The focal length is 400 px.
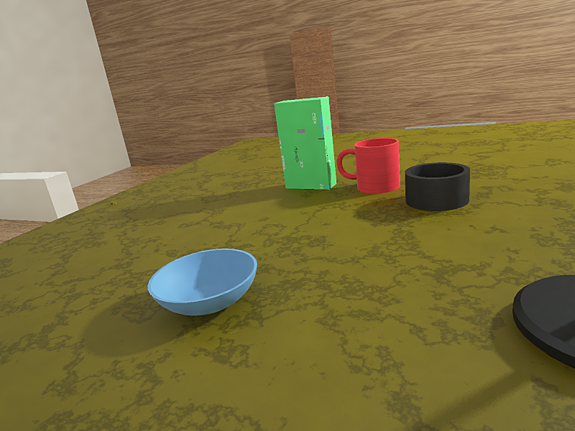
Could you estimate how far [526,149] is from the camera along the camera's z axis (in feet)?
2.72

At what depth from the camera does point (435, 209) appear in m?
0.58

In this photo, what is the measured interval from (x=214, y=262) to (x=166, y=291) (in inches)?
2.55

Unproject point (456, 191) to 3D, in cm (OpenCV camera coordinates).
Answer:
(23.9, -3.4, 57.0)

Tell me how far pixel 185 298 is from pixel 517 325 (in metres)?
0.31

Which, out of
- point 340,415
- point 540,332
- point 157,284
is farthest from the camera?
point 157,284

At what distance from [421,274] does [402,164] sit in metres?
0.47

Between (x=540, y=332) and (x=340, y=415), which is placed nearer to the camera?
(x=340, y=415)

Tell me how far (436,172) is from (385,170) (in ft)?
0.26

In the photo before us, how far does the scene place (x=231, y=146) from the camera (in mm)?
1321

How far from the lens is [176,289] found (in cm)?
44.1

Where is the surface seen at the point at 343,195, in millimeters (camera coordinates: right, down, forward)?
(97, -34, 701)

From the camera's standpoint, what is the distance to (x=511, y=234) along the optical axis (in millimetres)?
483

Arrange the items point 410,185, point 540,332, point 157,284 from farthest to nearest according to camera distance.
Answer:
point 410,185, point 157,284, point 540,332

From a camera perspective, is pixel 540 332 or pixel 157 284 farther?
pixel 157 284

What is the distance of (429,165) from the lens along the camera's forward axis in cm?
64.0

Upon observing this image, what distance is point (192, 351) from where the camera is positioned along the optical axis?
0.35 meters

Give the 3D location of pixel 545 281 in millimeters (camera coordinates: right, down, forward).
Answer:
(225, 57, 353)

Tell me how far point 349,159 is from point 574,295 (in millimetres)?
649

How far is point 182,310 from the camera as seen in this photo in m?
0.38

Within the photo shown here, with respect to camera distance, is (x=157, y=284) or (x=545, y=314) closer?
(x=545, y=314)

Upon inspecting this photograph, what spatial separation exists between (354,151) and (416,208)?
0.17m

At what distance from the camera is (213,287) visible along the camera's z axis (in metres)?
0.45
